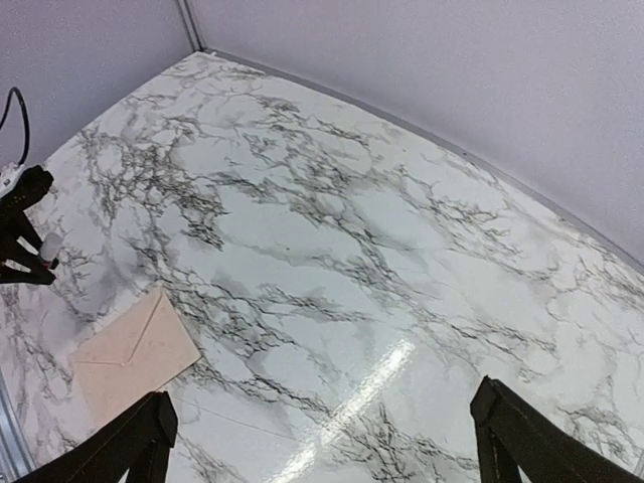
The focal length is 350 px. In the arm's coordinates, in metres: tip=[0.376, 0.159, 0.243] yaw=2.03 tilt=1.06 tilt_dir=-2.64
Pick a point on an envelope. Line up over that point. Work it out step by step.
Envelope: at (146, 347)
Where the gripper would land: (335, 438)
Gap right in the image ≈ -0.210 m
Gap up in the image ≈ 0.089 m
Image right, in the arm's axes = (cos(yaw), sin(yaw)) = (cos(2.03), sin(2.03)) = (-0.443, 0.896)
Image up, in the arm's axes = (-sin(yaw), cos(yaw)) = (-0.896, -0.443)
Move = gap right × image right + gap up × image up = -0.210 × (-0.443, 0.896) + 0.089 × (-0.896, -0.443) = (0.013, -0.228) m
New position = tip + move = (0.376, 0.159) + (0.013, -0.228) = (0.389, -0.069) m
Length of the move = √(0.013² + (-0.228)²) = 0.228 m
Lined up to begin with (within 0.02 m)? 0.228 ≥ 0.02, so no
